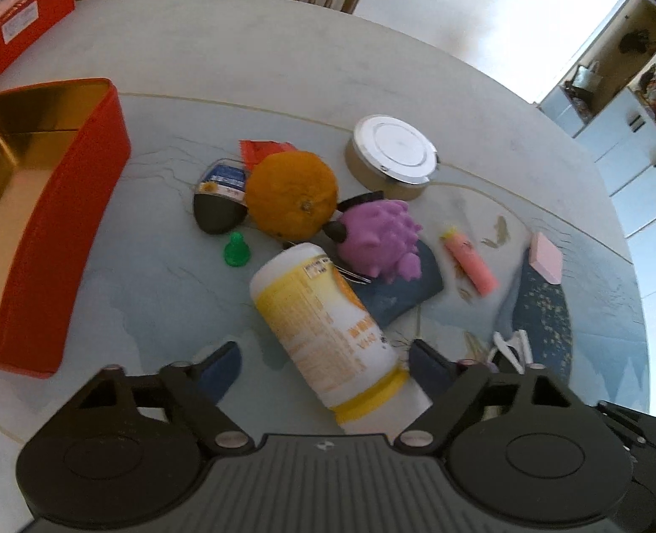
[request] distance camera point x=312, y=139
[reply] 0.244 m
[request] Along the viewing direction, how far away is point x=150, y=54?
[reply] 0.244 m
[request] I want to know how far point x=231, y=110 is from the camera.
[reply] 0.235 m
